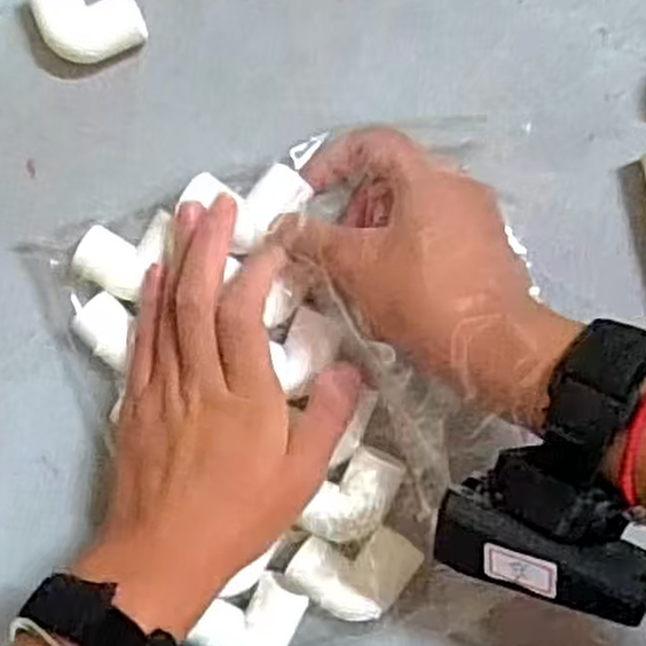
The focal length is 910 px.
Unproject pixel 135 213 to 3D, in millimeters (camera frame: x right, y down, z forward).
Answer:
(-88, -51, 421)

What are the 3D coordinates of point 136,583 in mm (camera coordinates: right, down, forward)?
(-72, 101, 351)

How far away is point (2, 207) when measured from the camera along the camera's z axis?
427 millimetres

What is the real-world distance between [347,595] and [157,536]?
9.3 cm

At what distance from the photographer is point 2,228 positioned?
1.405 ft

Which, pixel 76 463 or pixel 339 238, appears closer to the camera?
pixel 339 238

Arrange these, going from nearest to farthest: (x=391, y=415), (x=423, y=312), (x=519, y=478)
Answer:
(x=519, y=478) → (x=423, y=312) → (x=391, y=415)

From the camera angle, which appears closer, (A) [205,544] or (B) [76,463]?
(A) [205,544]

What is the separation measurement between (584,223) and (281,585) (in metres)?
0.212

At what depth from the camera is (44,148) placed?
428 mm

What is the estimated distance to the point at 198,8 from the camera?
0.422 metres

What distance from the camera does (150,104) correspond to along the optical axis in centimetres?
42.6

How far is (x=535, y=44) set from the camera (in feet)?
1.358

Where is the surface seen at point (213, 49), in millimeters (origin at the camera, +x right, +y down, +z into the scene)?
(-51, -128, 423)

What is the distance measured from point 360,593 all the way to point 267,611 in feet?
0.142

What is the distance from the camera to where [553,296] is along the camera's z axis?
16.42 inches

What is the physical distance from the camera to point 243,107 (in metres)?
0.423

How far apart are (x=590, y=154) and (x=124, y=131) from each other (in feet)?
0.705

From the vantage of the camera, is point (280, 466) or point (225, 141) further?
point (225, 141)

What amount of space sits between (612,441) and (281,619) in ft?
0.608

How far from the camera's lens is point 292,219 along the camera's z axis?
0.379m

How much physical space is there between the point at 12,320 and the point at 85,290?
4.6cm

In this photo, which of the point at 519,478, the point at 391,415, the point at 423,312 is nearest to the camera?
the point at 519,478
